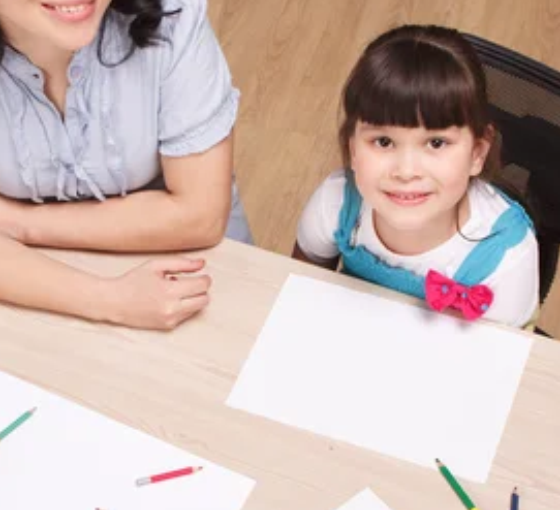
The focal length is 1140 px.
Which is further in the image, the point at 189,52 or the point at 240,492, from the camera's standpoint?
the point at 189,52

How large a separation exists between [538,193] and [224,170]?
0.47m

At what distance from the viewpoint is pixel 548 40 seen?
313 centimetres

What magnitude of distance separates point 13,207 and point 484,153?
0.66m

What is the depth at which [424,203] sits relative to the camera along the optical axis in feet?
4.98

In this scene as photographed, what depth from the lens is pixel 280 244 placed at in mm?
2696

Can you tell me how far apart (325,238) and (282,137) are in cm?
122

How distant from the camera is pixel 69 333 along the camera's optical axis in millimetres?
1492

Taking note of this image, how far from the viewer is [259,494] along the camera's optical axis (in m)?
1.33

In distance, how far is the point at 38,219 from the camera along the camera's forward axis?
160 centimetres

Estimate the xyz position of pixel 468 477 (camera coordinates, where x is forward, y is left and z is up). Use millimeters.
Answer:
(1358, -219, -262)

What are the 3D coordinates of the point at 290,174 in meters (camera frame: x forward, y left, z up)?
(2.82, -0.02, 0.20)

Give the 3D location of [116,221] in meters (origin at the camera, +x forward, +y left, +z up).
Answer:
(1.60, 0.23, 0.05)

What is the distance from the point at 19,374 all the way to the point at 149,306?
190mm

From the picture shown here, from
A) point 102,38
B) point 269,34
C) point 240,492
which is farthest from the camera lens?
point 269,34

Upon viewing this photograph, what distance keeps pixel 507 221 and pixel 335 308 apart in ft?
0.88

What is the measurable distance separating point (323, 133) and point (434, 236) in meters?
1.33

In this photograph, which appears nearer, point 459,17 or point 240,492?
point 240,492

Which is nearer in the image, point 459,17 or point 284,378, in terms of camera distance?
point 284,378

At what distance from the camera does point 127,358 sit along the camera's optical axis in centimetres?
146

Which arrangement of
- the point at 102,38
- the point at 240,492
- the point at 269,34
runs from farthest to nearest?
1. the point at 269,34
2. the point at 102,38
3. the point at 240,492

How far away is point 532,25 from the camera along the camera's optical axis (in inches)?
125

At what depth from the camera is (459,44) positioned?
1.54 meters
